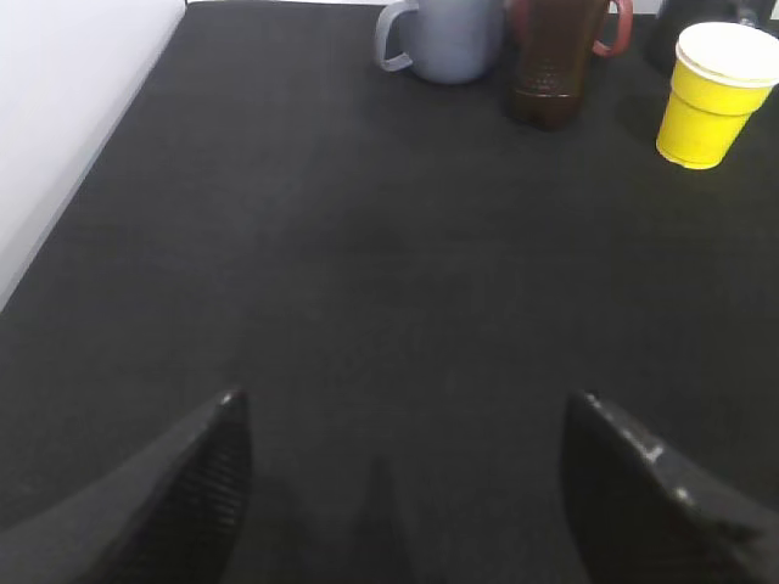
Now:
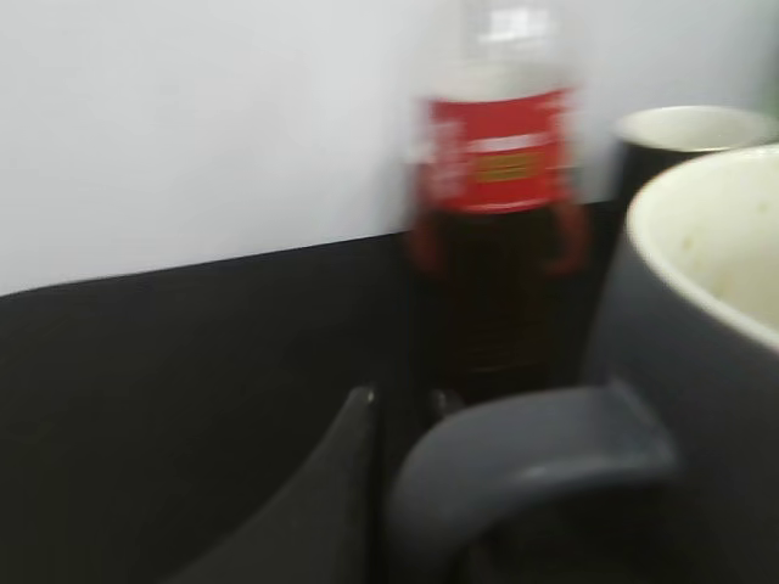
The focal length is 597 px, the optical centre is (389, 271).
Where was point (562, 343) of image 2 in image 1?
[589, 99]
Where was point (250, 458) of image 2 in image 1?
[385, 121]
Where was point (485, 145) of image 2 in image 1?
out of view
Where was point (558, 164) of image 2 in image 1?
out of view
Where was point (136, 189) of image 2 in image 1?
out of view
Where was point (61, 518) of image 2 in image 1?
[282, 128]
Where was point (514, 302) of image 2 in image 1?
[563, 53]
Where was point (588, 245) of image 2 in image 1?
[635, 43]
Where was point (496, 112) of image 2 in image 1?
out of view
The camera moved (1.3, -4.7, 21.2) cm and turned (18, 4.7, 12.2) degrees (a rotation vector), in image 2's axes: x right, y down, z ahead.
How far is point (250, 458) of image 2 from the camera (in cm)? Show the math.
Same point in image 1: (385, 121)
Lens distortion: small
Corrected for the turn = (385, 121) rotated by (-18, -4.7, -12.2) degrees = (325, 319)
Shift in y = 319 - 458 = -139 px
Pixels from centre = 319 - 271 = 48 px
Depth = (focal length · move down - pixels from centre · move ahead) / shift = (597 · (-4.7) - 48 · 21.2) / (-139) = (-2805.9 - 1017.6) / (-139) = -3823.5 / (-139) = 27.5 cm
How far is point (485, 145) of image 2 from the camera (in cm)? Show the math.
Same point in image 1: out of view, so can't triangulate
Estimated depth ≈ 22.3 cm
